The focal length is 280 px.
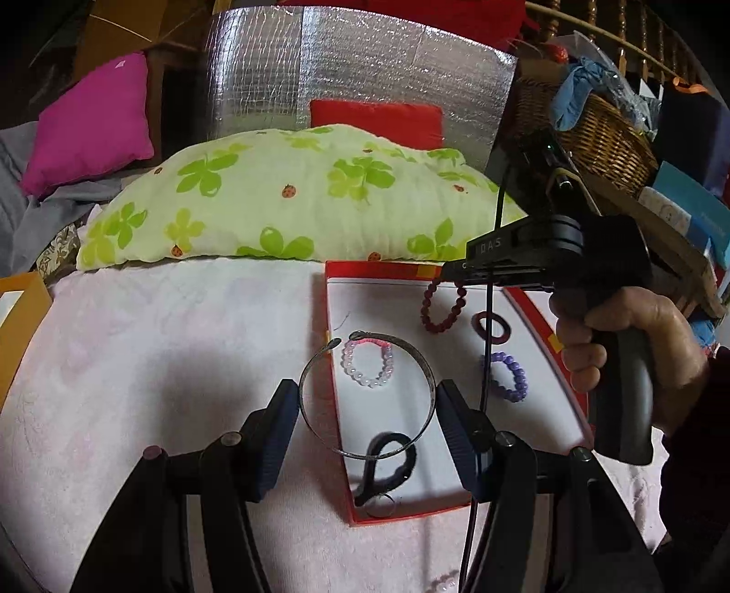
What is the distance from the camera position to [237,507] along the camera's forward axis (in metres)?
0.049

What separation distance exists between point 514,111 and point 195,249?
3.139 feet

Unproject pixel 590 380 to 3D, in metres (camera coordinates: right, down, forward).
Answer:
(0.132, 0.040, 0.120)

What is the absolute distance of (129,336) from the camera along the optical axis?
0.718 feet

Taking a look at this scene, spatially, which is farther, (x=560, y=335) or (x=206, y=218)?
(x=206, y=218)

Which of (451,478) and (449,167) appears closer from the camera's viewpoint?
(451,478)

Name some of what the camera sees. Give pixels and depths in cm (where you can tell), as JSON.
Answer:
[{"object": "pale pink textured bedspread", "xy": [160, 329], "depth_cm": 23.7}, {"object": "green clover-print pillow", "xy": [292, 196], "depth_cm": 33.3}, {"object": "red cushion", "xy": [377, 123], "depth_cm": 69.6}, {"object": "magenta cushion", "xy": [91, 123]}, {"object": "cluttered woven wicker basket", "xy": [602, 132]}]

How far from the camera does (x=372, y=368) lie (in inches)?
9.59

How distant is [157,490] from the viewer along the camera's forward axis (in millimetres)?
49

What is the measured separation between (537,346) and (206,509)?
359 millimetres

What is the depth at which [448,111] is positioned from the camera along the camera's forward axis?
721 mm

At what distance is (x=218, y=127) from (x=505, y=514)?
1.062m

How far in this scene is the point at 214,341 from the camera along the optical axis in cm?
24.2

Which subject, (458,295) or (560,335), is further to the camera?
(458,295)

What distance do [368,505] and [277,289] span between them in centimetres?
24.7

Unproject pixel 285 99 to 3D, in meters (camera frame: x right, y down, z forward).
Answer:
(-0.248, -0.675, 0.667)

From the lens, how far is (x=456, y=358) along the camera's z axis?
0.267 m

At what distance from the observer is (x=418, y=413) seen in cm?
21.6
